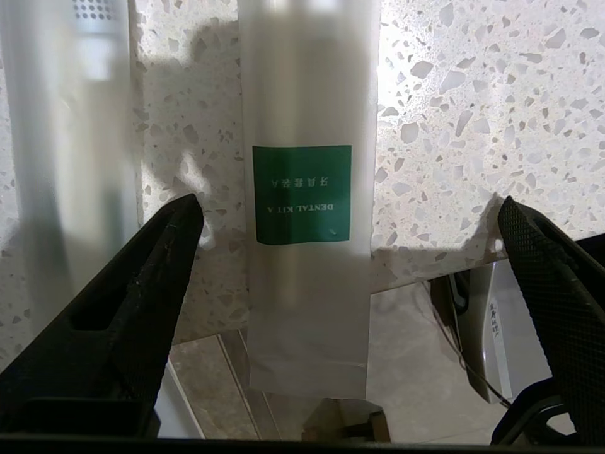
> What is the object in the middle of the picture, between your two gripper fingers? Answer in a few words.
a packaged dental kit
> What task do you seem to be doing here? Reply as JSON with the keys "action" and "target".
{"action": "pick up or place", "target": "translucent packet with a green label"}
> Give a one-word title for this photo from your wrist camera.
Packets
> Estimate the camera's range to the spot at [455, 33]. (Unit: centimetres)
11.3
> Distance of the labelled kit seen at [305, 195] from the lens? (Unit: centimetres)
11.4
> Can you tell how far the spot at [512, 197] is from the camera? (Unit: centimetres)
12.6
